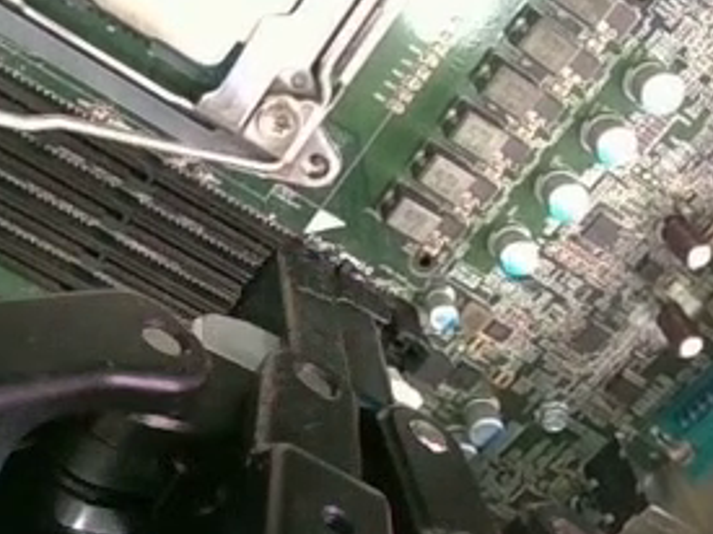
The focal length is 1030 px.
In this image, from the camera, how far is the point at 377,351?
0.465ft

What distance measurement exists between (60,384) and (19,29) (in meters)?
0.118

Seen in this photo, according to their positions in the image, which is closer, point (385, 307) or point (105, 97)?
point (105, 97)

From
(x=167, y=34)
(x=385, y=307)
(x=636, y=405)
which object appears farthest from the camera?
(x=636, y=405)

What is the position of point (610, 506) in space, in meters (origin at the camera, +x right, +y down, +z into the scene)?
(0.058, 0.055, 0.240)

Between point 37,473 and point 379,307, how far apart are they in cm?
12.7

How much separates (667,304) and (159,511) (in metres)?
0.154

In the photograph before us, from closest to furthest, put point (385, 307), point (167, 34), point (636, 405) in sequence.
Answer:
point (167, 34), point (385, 307), point (636, 405)

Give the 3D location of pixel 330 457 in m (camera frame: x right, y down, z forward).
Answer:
(-0.003, 0.020, 0.106)

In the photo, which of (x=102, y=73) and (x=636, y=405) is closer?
(x=102, y=73)

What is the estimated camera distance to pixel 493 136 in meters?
0.205

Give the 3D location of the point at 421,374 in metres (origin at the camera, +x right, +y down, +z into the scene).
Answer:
(0.013, 0.022, 0.214)

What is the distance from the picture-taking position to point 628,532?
0.231m

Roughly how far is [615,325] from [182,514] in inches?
5.85

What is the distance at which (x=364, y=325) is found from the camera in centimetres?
14.9

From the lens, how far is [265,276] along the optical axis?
0.153 meters

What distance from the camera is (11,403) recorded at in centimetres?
8.7

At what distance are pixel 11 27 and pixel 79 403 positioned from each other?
0.386 feet

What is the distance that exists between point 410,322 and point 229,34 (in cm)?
7.1

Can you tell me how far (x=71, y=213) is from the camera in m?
0.209

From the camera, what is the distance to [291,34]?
0.192 meters

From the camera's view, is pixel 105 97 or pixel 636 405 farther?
pixel 636 405

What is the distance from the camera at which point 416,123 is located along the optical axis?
209mm
